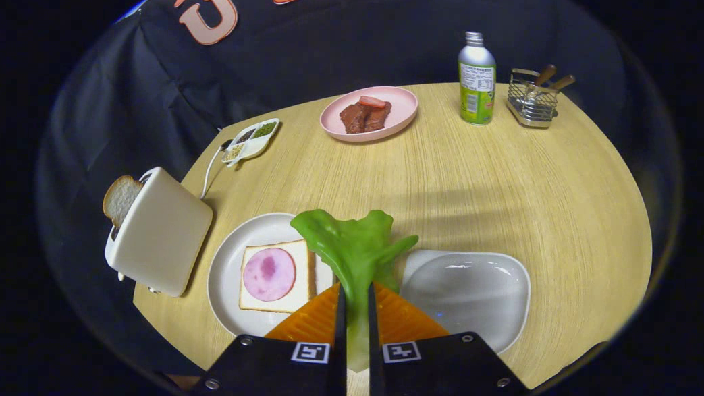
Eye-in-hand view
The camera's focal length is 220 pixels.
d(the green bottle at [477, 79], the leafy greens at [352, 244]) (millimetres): 326
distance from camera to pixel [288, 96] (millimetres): 731
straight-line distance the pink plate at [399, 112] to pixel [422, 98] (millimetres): 93
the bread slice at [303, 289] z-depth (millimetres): 224
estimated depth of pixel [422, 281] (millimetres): 207
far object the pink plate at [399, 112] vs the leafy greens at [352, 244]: pink plate
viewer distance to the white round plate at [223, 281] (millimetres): 266
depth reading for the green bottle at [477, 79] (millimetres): 253
